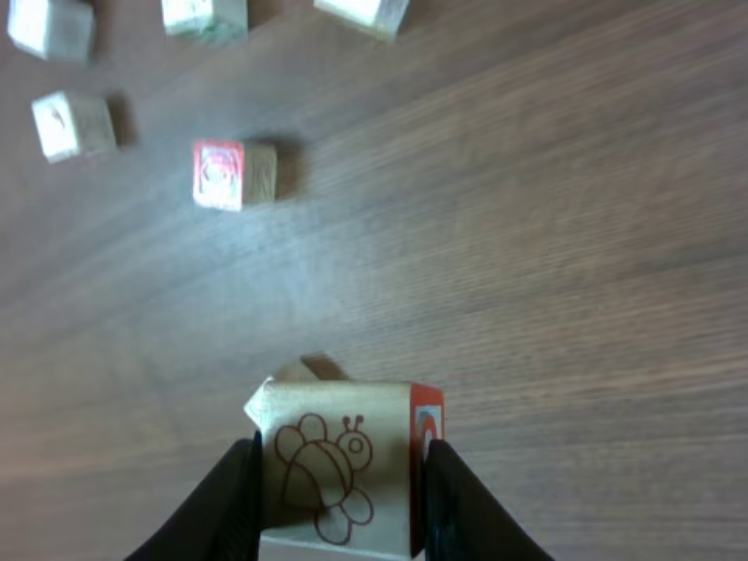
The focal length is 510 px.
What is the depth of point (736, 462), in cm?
20.3
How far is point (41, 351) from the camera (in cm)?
37.4
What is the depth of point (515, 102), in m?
0.212
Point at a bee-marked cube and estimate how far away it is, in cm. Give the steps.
Pixel: (74, 122)
Edge pixels: (38, 130), (110, 116)
Size in the image = √((110 − 38)² + (130 − 116)²) = 73 px
Real size ≈ 4.0 cm
Distance from the camera = focal length × real size ÷ size in the image = 510 × 4.0 ÷ 73 = 27.9 cm
